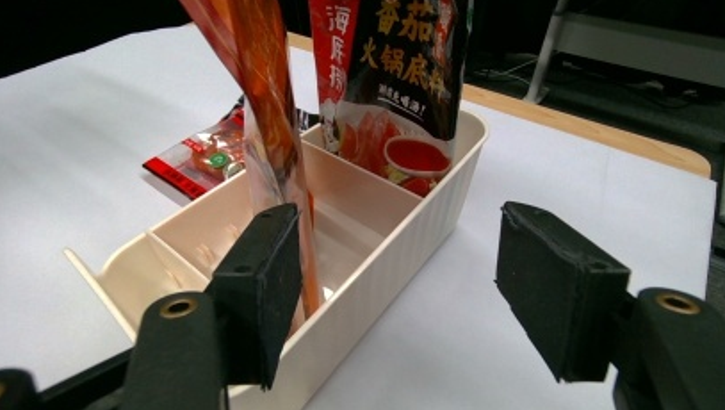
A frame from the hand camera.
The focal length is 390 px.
> Say whether the red strip at 335,43 sits closer to the lens than the spot at pixel 608,40 does.
Yes.
> How big is the depth gap between the spot at pixel 82,77 and the spot at pixel 597,211 in centimetres?
17.9
> Kindly provide the distance between the spot at pixel 670,312 and the spot at pixel 608,40. (in centimetres)
177.3
> depth of the spot at pixel 50,330
(in centimetres)
25.4
> Tell me the distance from the viewpoint to the spot at pixel 16,170. (in centimetres)
37.1
